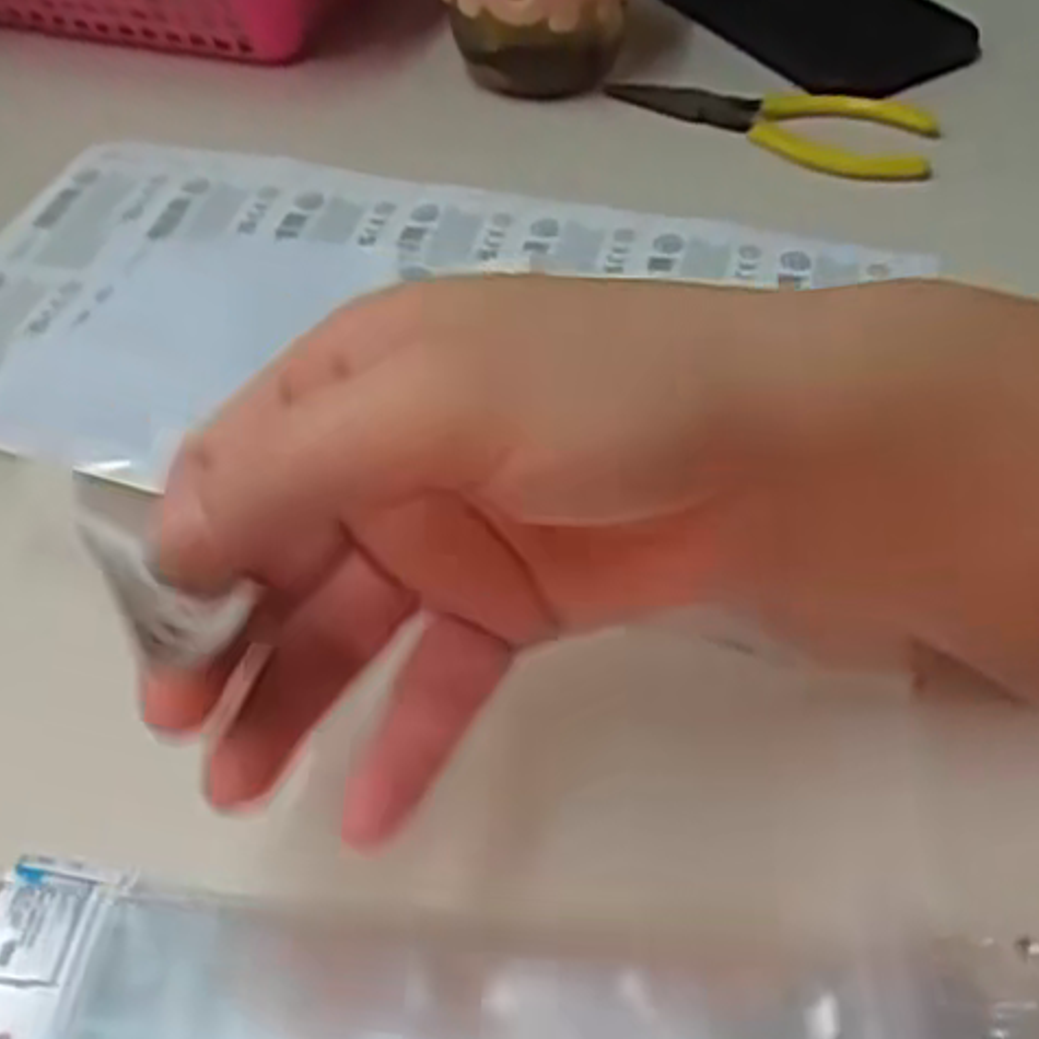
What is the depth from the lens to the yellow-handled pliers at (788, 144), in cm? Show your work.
Edge pixels: (608, 96), (939, 125)
True span parallel to the image plane ≈ 13.3 cm
Apparent span = √((939 − 608)² + (125 − 96)²) = 332 px
Focal length ≈ 1400 px
Distance = focal length × true span ÷ apparent span = 1400 × 13.3 ÷ 332 = 56.1 cm
